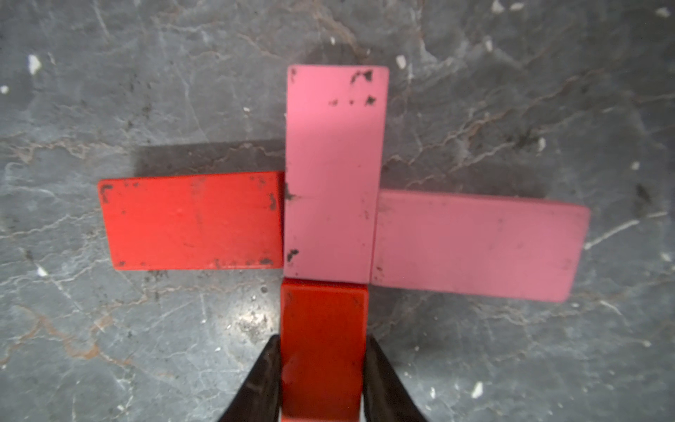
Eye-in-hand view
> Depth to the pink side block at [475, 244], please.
The pink side block at [475, 244] sits about 7.4 cm away.
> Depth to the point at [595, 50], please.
The point at [595, 50] sits about 7.4 cm away.
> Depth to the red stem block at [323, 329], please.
The red stem block at [323, 329] sits about 7.7 cm away.
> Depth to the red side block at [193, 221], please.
The red side block at [193, 221] sits about 7.9 cm away.
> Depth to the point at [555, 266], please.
The point at [555, 266] sits about 7.2 cm away.
